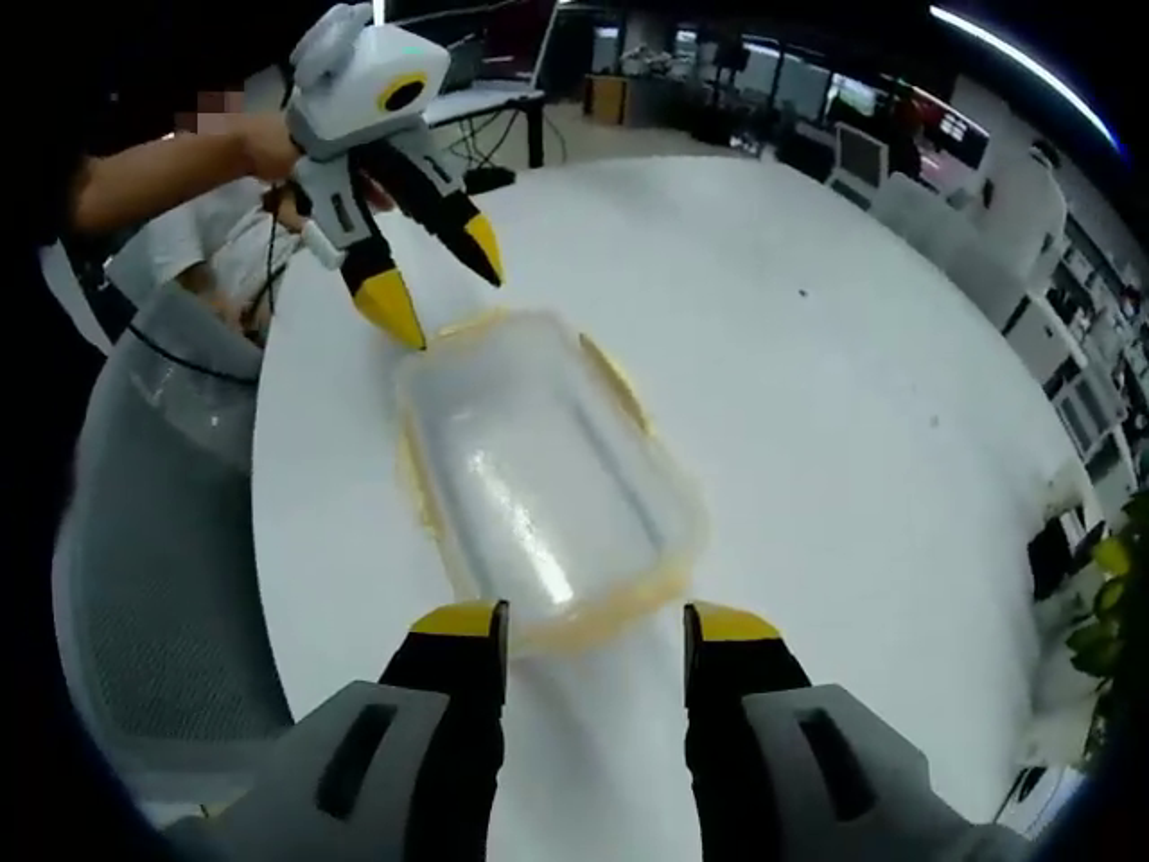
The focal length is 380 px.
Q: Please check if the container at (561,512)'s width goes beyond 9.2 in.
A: nope
